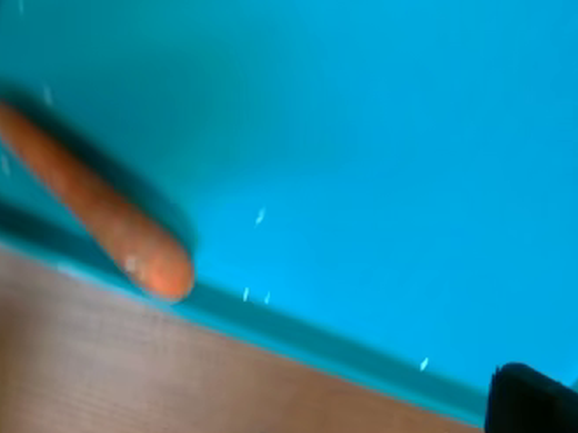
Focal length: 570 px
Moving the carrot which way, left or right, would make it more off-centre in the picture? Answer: Left
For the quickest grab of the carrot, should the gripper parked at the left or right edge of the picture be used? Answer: Left
